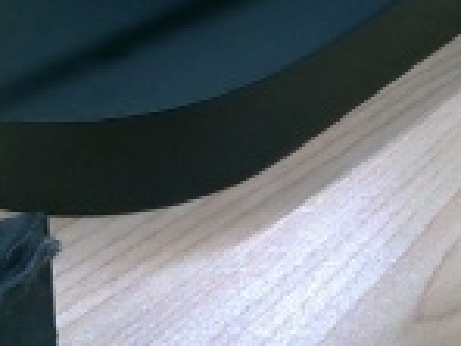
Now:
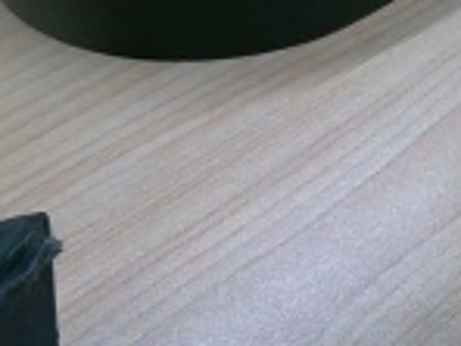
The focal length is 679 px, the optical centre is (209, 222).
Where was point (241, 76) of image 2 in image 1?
[150, 234]
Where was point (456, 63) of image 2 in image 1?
[388, 213]
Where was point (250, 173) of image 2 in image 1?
out of view
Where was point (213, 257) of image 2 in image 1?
out of view
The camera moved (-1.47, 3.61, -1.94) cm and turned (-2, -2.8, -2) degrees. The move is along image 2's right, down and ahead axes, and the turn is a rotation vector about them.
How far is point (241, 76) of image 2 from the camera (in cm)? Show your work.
Match in image 1: (150, 234)
Lens distortion: small
Without the rotation = (150, 234) rotated by (2, 2.8, 2) degrees = (183, 209)
Disparity in y = 209 - 76 = 133 px
Pixels from centre = 209 - 222 = -13 px
Depth = (focal length · move down - pixels from centre · move ahead) / disparity = (679 · 3.61 - (-13) · (-1.94)) / 133 = (2451.19 - 25.22) / 133 = 2425.97 / 133 = 18.2 cm
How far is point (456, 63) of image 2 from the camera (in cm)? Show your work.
Match in image 1: (388, 213)
Lens distortion: small
Without the rotation = (388, 213) rotated by (2, 2.8, 2) degrees = (425, 196)
Disparity in y = 196 - 63 = 133 px
Pixels from centre = 196 - 222 = -26 px
Depth = (focal length · move down - pixels from centre · move ahead) / disparity = (679 · 3.61 - (-26) · (-1.94)) / 133 = (2451.19 - 50.44) / 133 = 2400.75 / 133 = 18.1 cm
